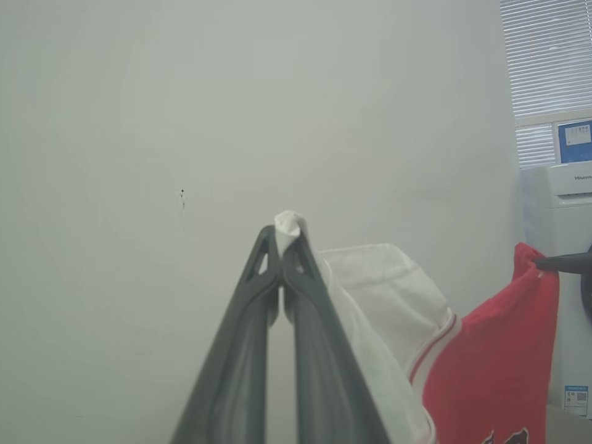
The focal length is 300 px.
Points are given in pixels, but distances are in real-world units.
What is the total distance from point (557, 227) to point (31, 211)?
4.273 feet

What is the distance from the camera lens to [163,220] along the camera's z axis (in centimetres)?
53.5

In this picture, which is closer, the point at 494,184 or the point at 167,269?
the point at 167,269

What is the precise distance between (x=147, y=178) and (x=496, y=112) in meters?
0.855

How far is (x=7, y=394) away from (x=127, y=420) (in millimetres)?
179

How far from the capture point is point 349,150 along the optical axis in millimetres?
681

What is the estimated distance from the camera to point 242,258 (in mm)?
590

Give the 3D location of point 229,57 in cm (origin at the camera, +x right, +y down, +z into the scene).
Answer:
(-13.4, -33.3, 59.3)

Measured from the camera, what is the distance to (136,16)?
21.10 inches

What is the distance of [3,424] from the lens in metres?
0.423

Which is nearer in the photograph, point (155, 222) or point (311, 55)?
point (155, 222)

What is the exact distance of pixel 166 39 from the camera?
551mm

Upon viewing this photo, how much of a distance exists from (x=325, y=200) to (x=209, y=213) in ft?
0.817

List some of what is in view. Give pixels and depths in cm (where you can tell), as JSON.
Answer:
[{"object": "white sleeve", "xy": [385, 278]}, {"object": "white washing machine", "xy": [570, 364], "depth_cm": 100.2}]

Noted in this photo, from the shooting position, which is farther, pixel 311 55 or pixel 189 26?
pixel 311 55

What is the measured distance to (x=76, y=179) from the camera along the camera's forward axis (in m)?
0.484

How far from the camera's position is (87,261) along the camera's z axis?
0.484 meters

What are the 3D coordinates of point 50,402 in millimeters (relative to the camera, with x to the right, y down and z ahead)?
(-377, 280, 451)
